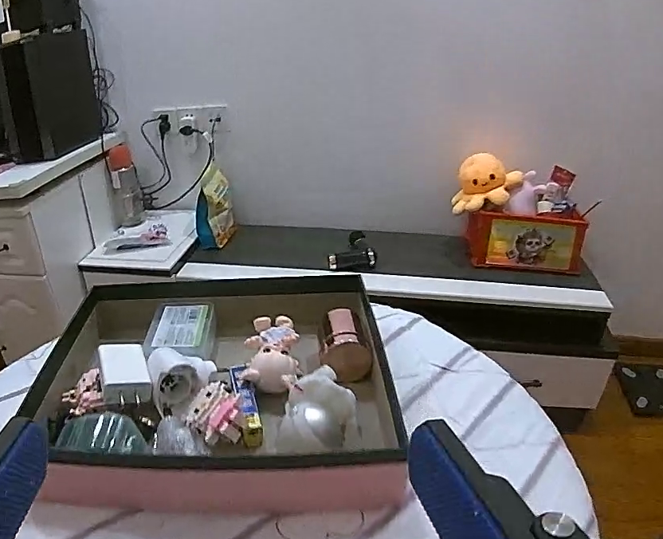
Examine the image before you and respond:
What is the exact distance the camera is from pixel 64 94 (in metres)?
1.20

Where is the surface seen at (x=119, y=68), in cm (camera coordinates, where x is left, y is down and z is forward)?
(64.4, -65.7, 137.1)

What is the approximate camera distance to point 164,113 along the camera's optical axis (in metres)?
1.43

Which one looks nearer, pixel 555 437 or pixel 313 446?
pixel 313 446

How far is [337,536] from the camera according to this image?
0.950 ft

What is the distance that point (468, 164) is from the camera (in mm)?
1285

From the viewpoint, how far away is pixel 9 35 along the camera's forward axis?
3.358 ft

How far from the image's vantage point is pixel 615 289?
1.51 meters

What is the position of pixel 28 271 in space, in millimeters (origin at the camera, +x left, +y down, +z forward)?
(787, -1, 1112)

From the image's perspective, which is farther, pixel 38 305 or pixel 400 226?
pixel 400 226

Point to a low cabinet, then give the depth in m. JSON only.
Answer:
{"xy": [473, 265], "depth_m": 1.320}

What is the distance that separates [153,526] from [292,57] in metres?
1.30

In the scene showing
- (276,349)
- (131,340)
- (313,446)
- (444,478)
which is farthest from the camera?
(131,340)

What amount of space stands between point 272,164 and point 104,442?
126.7 cm

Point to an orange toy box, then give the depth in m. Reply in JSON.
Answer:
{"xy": [529, 238], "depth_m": 1.259}

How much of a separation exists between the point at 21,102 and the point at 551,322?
155.2 centimetres

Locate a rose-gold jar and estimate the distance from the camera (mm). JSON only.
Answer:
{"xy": [346, 345], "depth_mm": 408}

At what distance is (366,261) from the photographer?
128.3cm

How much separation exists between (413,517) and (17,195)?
1.14 meters

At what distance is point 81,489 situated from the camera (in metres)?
0.28

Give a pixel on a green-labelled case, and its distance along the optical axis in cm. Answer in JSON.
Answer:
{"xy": [181, 325], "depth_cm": 44.4}
